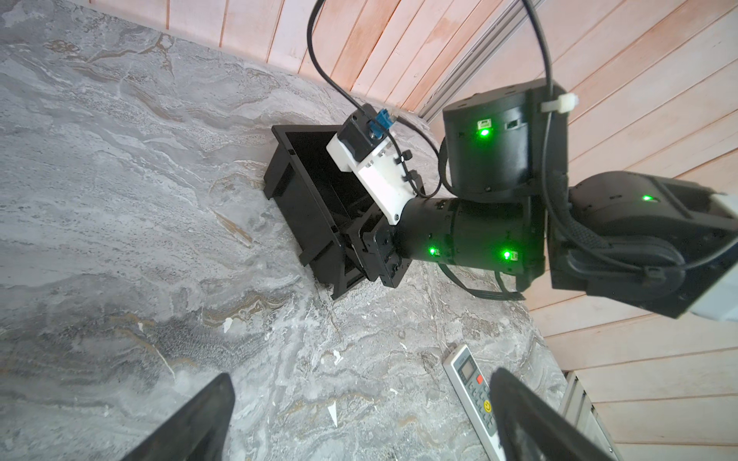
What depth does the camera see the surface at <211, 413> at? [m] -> ~0.078 m.
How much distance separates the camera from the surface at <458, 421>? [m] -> ~0.339 m.
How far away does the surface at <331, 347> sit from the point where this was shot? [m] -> ~0.283 m.
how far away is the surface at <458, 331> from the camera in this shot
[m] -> ~0.418 m.
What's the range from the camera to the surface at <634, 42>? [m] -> ~0.458 m.
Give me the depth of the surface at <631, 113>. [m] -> ~0.476 m.
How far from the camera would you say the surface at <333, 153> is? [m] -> ~0.213 m.
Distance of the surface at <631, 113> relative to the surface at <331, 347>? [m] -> ~0.653 m.
